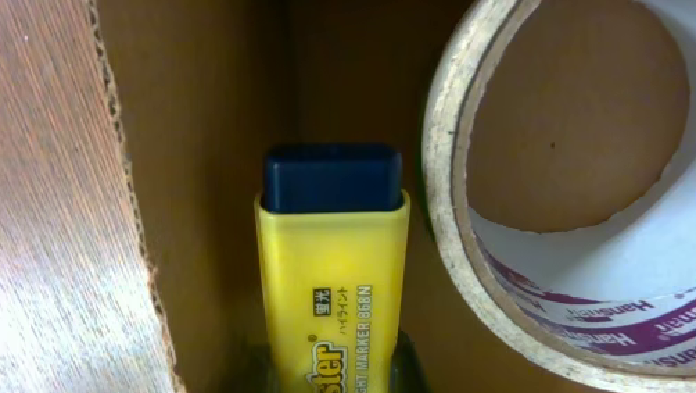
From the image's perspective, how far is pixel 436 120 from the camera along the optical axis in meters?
0.077

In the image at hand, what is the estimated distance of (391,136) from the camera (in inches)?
6.03

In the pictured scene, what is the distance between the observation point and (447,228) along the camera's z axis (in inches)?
3.27

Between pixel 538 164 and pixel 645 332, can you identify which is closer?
pixel 645 332

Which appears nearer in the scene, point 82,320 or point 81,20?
point 81,20

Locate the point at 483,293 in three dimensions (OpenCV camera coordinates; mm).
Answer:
(26, 18, 86)

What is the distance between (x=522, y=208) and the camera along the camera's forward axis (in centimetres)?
15.6

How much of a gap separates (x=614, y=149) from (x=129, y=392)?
0.729ft

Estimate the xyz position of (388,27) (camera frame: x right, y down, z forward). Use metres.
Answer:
(0.013, -0.053, 0.143)

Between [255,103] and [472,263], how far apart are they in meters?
0.067

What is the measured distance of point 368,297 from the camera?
7.7 cm

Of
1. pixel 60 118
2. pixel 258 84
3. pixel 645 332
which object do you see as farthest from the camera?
pixel 60 118

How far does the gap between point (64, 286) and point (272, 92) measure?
135 millimetres

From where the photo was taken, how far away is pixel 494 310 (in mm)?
87

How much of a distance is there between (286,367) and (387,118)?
0.094 m

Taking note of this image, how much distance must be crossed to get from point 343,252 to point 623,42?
12.0 centimetres

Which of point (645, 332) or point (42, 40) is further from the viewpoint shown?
point (42, 40)

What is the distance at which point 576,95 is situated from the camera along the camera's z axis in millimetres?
144

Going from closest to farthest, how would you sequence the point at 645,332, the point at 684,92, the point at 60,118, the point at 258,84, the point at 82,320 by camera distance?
the point at 645,332 < the point at 258,84 < the point at 684,92 < the point at 60,118 < the point at 82,320

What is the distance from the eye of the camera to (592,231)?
0.150m

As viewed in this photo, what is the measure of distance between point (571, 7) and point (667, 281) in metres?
0.082

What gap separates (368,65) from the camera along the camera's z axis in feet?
0.483

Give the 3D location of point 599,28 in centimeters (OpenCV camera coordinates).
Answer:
(7.6, -5.1, 13.7)
